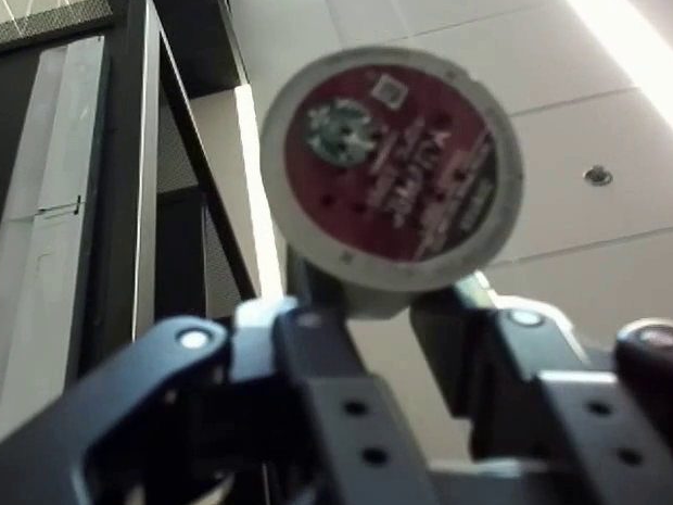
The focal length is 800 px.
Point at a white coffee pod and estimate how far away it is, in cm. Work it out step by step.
Location: (391, 168)
Edge pixels: (262, 171), (523, 171)
Size in the image = 523 - 262 = 261 px
Physical size ~ 4.5 cm
Depth = focal length * physical size / size in the image = 800 * 4.5 / 261 = 13.8 cm
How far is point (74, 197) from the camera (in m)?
0.714
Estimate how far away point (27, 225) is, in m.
0.702
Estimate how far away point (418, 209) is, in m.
0.135
